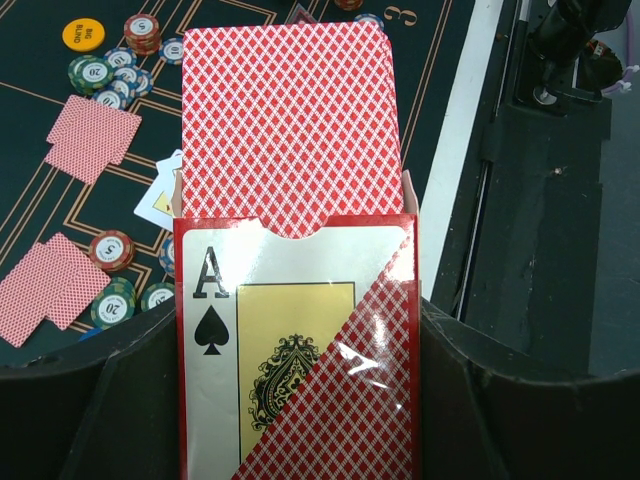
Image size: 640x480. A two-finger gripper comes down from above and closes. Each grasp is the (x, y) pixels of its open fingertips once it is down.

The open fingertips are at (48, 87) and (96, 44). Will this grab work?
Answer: No

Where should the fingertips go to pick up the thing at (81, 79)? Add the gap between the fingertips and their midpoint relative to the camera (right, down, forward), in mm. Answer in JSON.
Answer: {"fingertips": [[81, 103], [116, 64]], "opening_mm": 63, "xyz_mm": [-255, -188, 453]}

